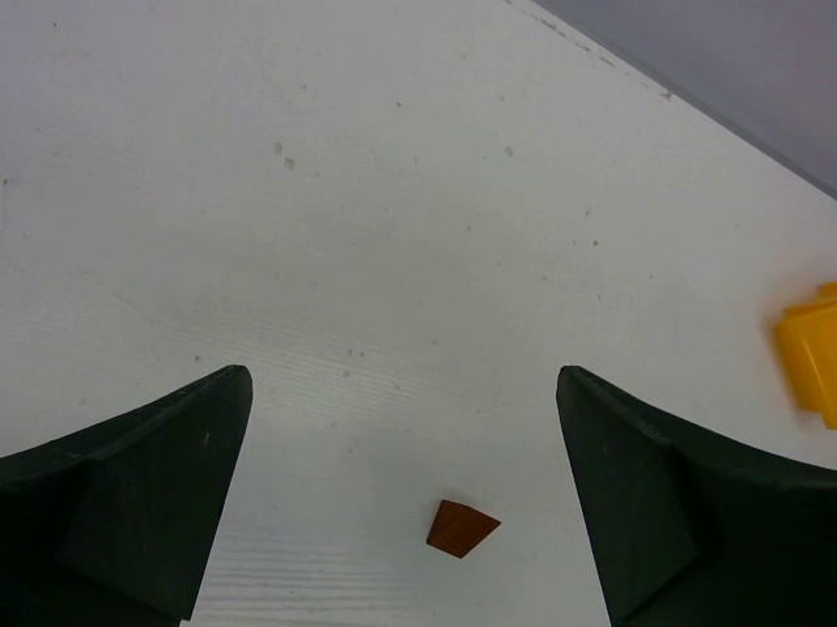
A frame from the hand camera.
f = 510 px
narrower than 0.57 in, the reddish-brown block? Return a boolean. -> false
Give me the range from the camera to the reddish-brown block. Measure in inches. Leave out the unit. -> 12.7
